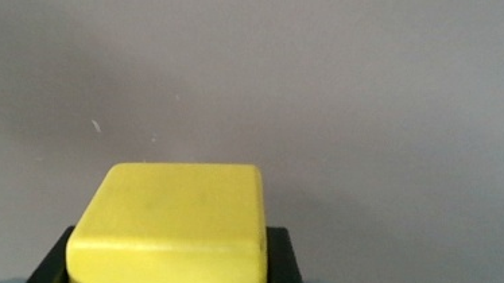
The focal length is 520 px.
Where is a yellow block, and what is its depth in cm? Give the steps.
Location: (166, 249)
Opposite edges: (69, 275), (266, 275)
Apparent span = 266 - 69 = 197 px
True span ~ 4.9 cm
Distance = focal length * true span / apparent span = 520 * 4.9 / 197 = 12.9 cm
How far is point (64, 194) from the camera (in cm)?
28.0
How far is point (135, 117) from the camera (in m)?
0.27
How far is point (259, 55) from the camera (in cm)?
25.4
